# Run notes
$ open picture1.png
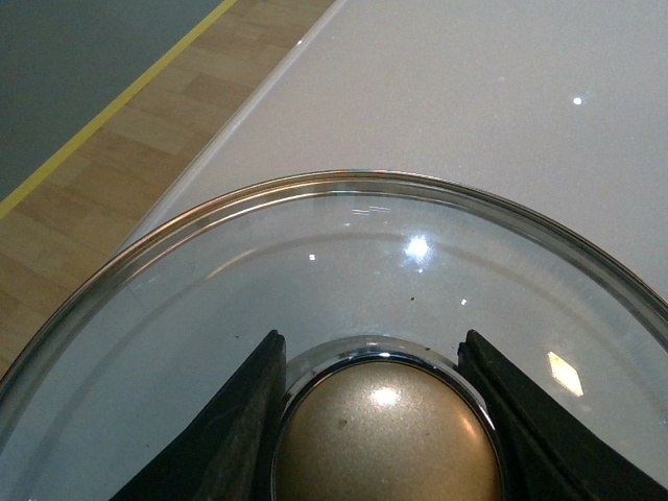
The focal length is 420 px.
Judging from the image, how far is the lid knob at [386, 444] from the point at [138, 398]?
Close to 12.2 cm.

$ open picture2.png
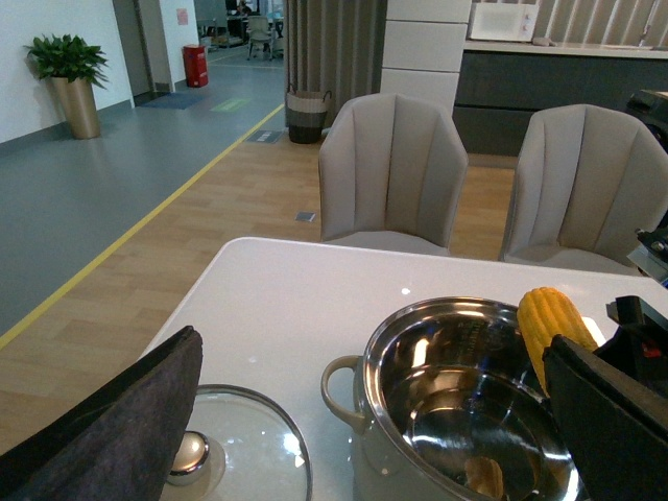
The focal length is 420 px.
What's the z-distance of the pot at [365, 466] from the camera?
Approximately 37.3 cm.

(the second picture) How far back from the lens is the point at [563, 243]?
It's 148.2 cm away.

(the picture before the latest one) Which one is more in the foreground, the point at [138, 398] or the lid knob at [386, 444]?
The lid knob at [386, 444] is closer.

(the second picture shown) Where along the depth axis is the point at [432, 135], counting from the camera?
It's roughly 137.1 cm from the lens.

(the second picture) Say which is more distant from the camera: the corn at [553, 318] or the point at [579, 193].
The point at [579, 193], it's more distant.

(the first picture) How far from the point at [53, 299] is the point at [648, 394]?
Around 125.4 cm, point to point.

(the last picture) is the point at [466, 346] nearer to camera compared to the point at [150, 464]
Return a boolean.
false

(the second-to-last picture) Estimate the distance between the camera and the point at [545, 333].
16.2 cm or so.

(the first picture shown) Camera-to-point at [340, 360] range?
8.3 cm or so.

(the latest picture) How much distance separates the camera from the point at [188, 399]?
9.3 cm.

